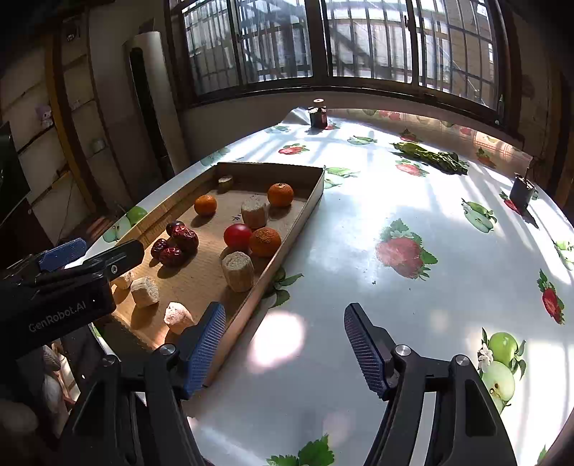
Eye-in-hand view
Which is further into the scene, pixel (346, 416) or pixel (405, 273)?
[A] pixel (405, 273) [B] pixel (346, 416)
A
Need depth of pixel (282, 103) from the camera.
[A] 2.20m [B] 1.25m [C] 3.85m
B
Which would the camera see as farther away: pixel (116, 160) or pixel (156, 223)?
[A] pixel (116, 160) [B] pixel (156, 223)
A
